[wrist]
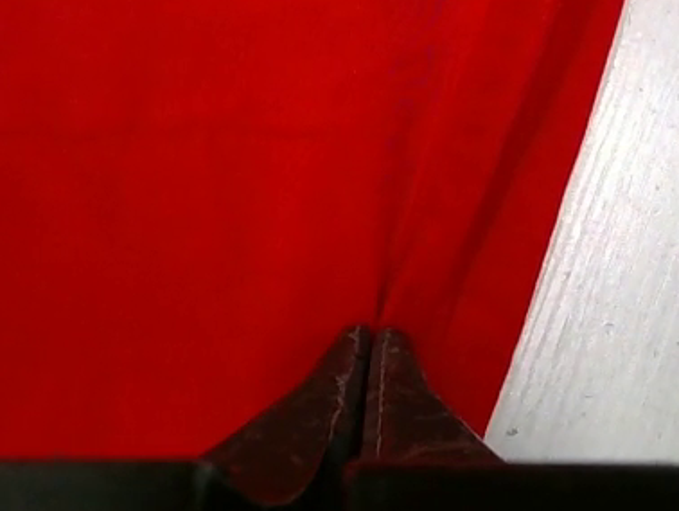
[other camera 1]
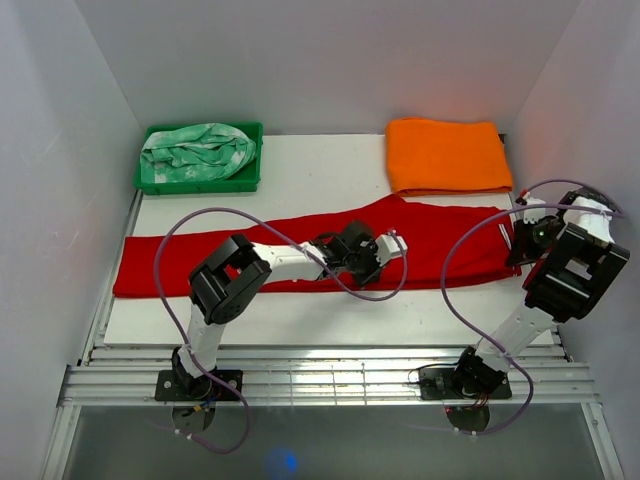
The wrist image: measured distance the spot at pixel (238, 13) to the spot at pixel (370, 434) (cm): 10.0
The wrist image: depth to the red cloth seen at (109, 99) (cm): 15.2
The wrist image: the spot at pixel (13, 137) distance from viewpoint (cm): 15.2
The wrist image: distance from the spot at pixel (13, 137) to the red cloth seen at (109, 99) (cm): 2.1
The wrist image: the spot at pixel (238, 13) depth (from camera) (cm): 15.2
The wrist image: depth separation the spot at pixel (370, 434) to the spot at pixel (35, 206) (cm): 6.2
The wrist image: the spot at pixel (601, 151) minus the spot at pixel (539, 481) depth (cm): 12.0
